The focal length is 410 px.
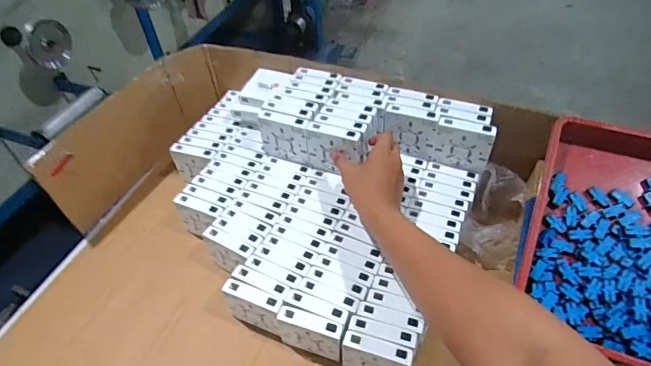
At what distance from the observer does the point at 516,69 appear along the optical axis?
212.2 cm

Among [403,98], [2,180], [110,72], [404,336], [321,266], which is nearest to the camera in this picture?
[404,336]

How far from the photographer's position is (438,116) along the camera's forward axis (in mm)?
648

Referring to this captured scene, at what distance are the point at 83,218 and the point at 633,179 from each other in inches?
34.56

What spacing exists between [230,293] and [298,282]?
0.092 metres

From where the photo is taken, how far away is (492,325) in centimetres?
34.7

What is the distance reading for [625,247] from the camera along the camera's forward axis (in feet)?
1.837

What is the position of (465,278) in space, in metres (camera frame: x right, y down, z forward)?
(0.129, 0.088, 0.383)

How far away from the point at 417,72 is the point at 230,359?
2.045m

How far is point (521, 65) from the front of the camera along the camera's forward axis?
209.5 cm

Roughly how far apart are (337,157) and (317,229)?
0.115 meters

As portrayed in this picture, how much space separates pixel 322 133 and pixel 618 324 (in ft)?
1.536

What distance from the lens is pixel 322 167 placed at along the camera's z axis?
27.47 inches

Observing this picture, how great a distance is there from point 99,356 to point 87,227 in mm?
243

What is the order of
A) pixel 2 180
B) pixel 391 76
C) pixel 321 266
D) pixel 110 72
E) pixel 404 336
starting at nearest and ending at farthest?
pixel 404 336
pixel 321 266
pixel 2 180
pixel 110 72
pixel 391 76

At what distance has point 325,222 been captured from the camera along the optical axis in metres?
0.633

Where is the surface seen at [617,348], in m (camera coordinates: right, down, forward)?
(0.367, 0.208, 0.521)

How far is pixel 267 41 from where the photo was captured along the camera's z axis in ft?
8.051

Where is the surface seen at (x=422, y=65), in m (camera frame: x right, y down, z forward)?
(0.537, -0.656, 2.309)

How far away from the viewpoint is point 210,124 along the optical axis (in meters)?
0.786

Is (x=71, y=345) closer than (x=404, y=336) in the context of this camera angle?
No

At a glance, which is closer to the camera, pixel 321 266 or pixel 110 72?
pixel 321 266
